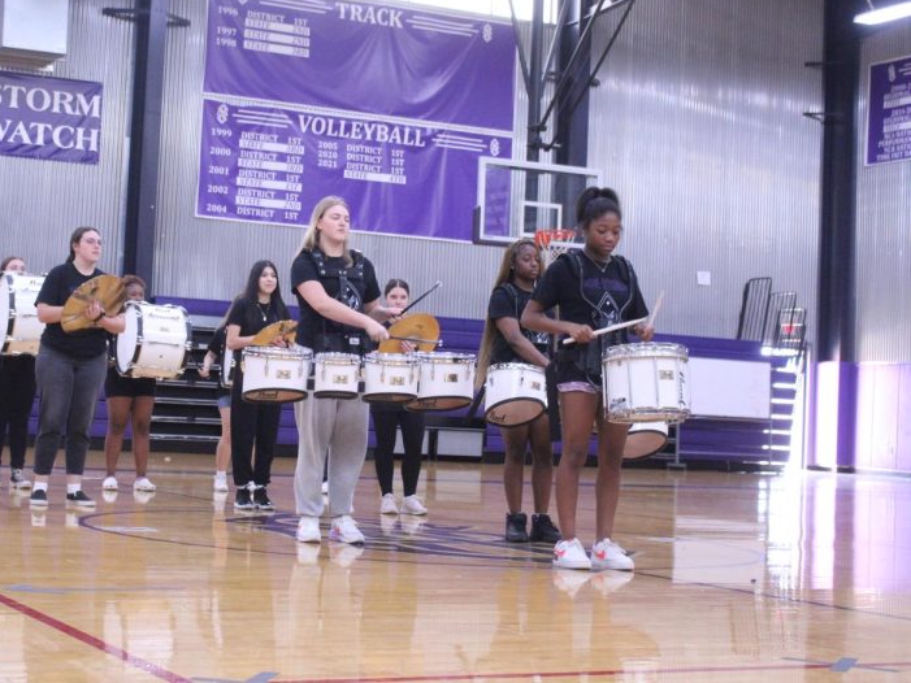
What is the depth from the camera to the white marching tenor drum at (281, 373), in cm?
685.9
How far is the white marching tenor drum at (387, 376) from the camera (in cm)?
701.6
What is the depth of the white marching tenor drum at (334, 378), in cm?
681.2
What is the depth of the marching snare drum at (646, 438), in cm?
672.3
